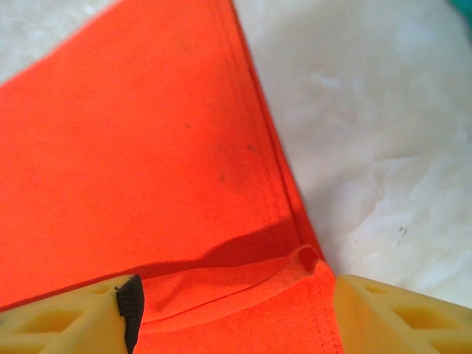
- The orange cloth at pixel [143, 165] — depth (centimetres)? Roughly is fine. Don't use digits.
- twenty-two centimetres
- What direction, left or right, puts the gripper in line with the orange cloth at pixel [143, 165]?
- left
